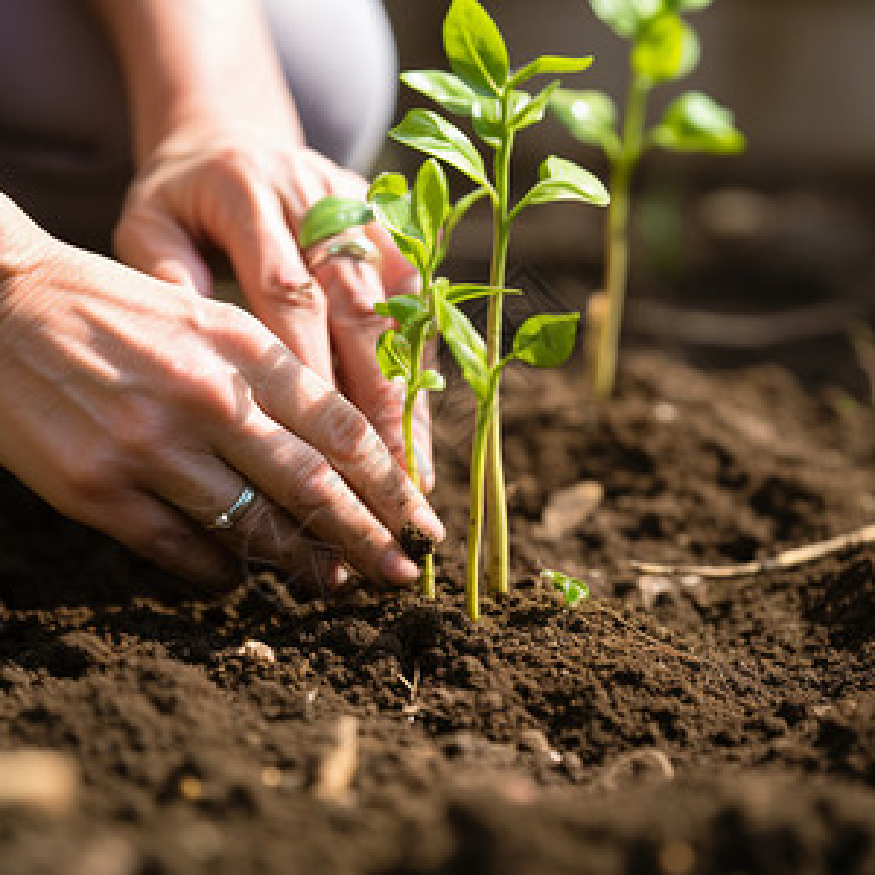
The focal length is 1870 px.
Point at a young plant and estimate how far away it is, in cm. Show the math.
Position in the image: (418, 310)
Opposite edges: (401, 176), (430, 596)
Apparent size = sqrt((430 - 401)^2 + (596 - 176)^2) = 421 px
Actual size: about 13.3 cm
Distance from the camera = focal length * actual size / apparent size = 1870 * 13.3 / 421 = 59.1 cm
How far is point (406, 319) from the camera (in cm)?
58.1
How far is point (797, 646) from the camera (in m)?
0.65
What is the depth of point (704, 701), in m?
0.60
